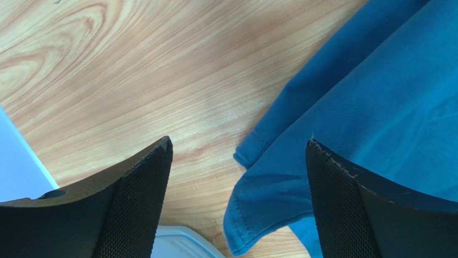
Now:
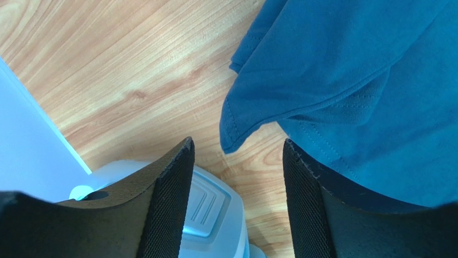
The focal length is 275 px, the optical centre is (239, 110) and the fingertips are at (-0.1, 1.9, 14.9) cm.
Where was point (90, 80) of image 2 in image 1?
[93, 141]
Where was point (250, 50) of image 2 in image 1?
[258, 152]
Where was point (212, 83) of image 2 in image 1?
[213, 161]
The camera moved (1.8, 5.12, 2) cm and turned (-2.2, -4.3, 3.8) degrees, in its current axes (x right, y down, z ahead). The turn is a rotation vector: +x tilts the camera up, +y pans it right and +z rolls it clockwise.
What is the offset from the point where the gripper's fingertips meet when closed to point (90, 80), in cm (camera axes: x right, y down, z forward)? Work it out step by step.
Same point in image 1: (93, 141)
Lens distortion: small
Without the rotation = (93, 141) rotated by (2.2, 4.3, -3.8) degrees = (121, 138)
Disparity in y = 138 − 80 = 58 px
Pixels from centre = 138 − 110 = 28 px
Depth = (focal length × move down − pixels from centre × move ahead) / disparity = (275 × 5.12 − 28 × 2) / 58 = (1408 − 56) / 58 = 1352 / 58 = 23.3 cm
Right of the camera ≈ -12.8 cm
Down from the camera ≈ -2.6 cm
From the fingertips = (right, down, depth) − fingertips = (-12.8, -2.6, 23.3) − (-0.1, 1.9, 14.9) = (-12.7, -4.5, 8.4) cm
Between the fingers? no
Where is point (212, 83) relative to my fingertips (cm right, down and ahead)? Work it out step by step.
Same point in image 1: (213, 161)
Lens distortion: small
Without the rotation = (213, 161) rotated by (2.2, 4.3, -3.8) degrees = (237, 151)
Disparity in y = 151 − 83 = 68 px
Pixels from centre = 151 − 110 = 41 px
Depth = (focal length × move down − pixels from centre × move ahead) / disparity = (275 × 5.12 − 41 × 2) / 68 = (1408 − 82) / 68 = 1326 / 68 = 19.5 cm
Right of the camera = (x − centre x) × depth / focal length = (212 − 239) × 19.5 / 275 = -1.9 cm
Down from the camera = (y − centre y) × depth / focal length = (83 − 110) × 19.5 / 275 = -1.9 cm
From the fingertips = (right, down, depth) − fingertips = (-1.9, -1.9, 19.5) − (-0.1, 1.9, 14.9) = (-1.8, -3.8, 4.6) cm
Between the fingers? no
